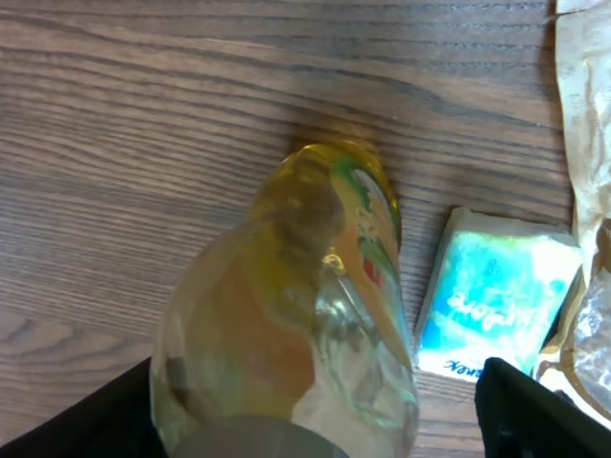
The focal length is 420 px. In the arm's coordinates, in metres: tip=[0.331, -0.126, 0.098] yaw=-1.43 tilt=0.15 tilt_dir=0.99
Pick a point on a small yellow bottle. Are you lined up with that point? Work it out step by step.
Small yellow bottle: at (281, 360)
Going straight down, the gripper lands at: (353, 223)
Offset right in the image: about -0.004 m
Offset up in the image: about 0.019 m (measured in the arm's xy plane; from this camera angle, the point appears below the landing spot)
Image right, in the arm's axes = (cos(yaw), sin(yaw)) = (cos(-1.43), sin(-1.43)) = (0.140, -0.990)
Image up, in the arm's axes = (-sin(yaw), cos(yaw)) = (0.990, 0.140)
Move = offset right * image right + offset up * image up = -0.004 * (0.140, -0.990) + 0.019 * (0.990, 0.140) = (0.018, 0.007) m
Target = tip + move = (0.331, -0.126) + (0.018, 0.007) = (0.349, -0.119) m
Distance to move = sqrt(0.018^2 + 0.007^2) = 0.019 m
Lined up (within 0.02 m)? 0.019 < 0.02, so yes
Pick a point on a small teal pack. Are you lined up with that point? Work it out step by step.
Small teal pack: at (508, 260)
Going straight down, the gripper lands at: (353, 223)
Offset right in the image: about 0.062 m
Offset up in the image: about -0.002 m
Image right, in the arm's axes = (cos(yaw), sin(yaw)) = (cos(-1.43), sin(-1.43)) = (0.140, -0.990)
Image up, in the arm's axes = (-sin(yaw), cos(yaw)) = (0.990, 0.140)
Move = offset right * image right + offset up * image up = 0.062 * (0.140, -0.990) + (-0.002) * (0.990, 0.140) = (0.007, -0.062) m
Target = tip + move = (0.331, -0.126) + (0.007, -0.062) = (0.338, -0.188) m
Distance to move = sqrt(0.007^2 + (-0.062)^2) = 0.062 m
Lined up (within 0.02 m)? 0.062 >= 0.02, so no
